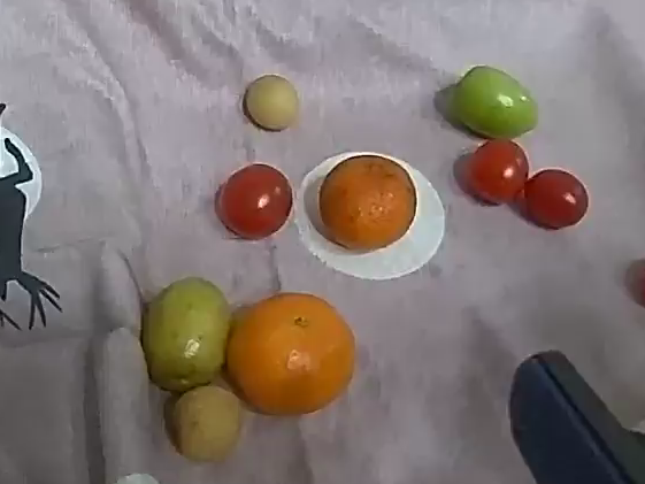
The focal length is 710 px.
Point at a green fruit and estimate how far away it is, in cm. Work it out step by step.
Pixel: (190, 317)
Edges: (176, 392), (192, 277)
Span in the image = sqrt((192 - 176)^2 + (392 - 277)^2) = 116 px
Physical span: about 4.3 cm
Depth = focal length * physical span / span in the image = 710 * 4.3 / 116 = 26.3 cm
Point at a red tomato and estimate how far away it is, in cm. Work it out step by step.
Pixel: (254, 202)
Edges: (228, 229), (282, 175)
Span in the image = sqrt((282 - 228)^2 + (229 - 175)^2) = 76 px
Physical span: about 3.3 cm
Depth = focal length * physical span / span in the image = 710 * 3.3 / 76 = 30.8 cm
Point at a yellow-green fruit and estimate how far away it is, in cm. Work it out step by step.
Pixel: (209, 415)
Edges: (168, 423), (242, 423)
Span in the image = 242 - 168 = 74 px
Physical span: about 2.6 cm
Depth = focal length * physical span / span in the image = 710 * 2.6 / 74 = 24.9 cm
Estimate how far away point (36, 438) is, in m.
0.243
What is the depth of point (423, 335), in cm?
27.1
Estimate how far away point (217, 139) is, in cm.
34.3
